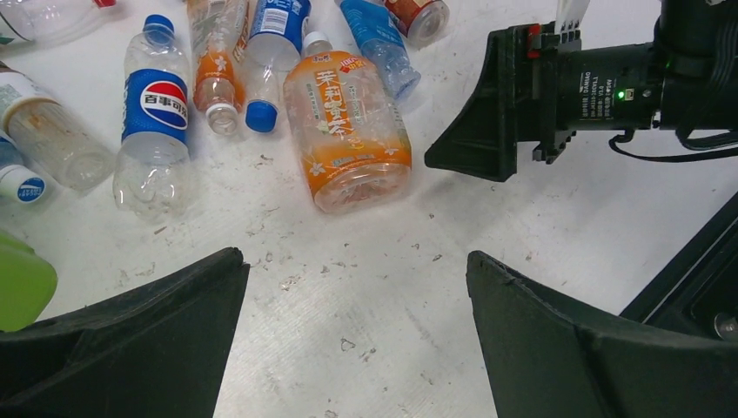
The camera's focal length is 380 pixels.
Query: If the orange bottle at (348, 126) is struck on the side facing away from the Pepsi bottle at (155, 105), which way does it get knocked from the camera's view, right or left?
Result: left
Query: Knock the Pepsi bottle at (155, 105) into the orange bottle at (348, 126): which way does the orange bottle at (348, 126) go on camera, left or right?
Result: right
